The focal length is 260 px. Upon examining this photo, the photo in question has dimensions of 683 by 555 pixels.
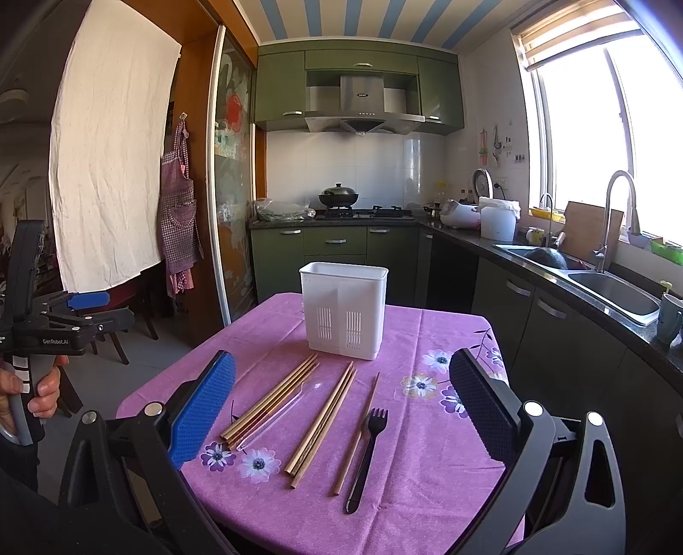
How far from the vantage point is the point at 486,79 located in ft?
4.390

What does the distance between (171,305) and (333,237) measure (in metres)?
1.615

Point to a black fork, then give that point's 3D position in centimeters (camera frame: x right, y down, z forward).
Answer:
(367,457), at (3.3, 20.8, 26.1)

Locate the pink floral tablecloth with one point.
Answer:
(427, 504)

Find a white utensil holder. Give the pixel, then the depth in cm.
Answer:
(343,316), 43.7 cm

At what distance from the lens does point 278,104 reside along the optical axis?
169.8cm

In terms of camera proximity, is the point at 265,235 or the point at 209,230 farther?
the point at 265,235

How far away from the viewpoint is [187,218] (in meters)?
1.246

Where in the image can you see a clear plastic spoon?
(278, 414)

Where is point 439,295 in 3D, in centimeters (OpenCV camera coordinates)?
(62.3, 8.6, 155.9)

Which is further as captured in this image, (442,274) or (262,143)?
(262,143)

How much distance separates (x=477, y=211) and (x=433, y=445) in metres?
1.350

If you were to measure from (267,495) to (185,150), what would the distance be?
1.582m

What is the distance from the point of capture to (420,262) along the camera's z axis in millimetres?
1909

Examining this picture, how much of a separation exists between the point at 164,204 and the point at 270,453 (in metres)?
1.403

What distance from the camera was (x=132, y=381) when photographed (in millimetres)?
1213

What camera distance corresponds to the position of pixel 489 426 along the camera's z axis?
2.80 inches

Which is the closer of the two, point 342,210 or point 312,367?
point 312,367

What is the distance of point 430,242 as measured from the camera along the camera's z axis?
1661 mm

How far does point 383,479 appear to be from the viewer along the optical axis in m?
0.230

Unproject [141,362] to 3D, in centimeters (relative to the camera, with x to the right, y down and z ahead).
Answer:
(-139.9, 57.2, 140.8)
